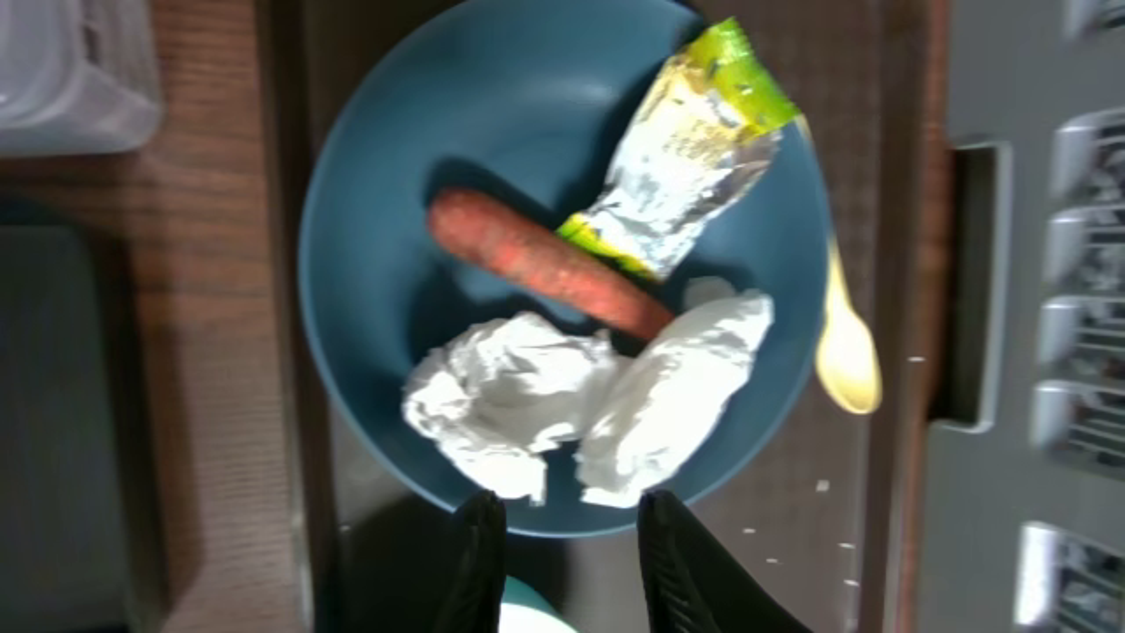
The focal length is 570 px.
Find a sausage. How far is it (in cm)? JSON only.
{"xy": [479, 229], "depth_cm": 21.4}
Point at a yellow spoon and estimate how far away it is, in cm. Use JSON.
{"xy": [849, 377], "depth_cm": 29.5}
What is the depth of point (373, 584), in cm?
24.6
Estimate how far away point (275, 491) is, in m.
0.233
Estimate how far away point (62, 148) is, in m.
0.186
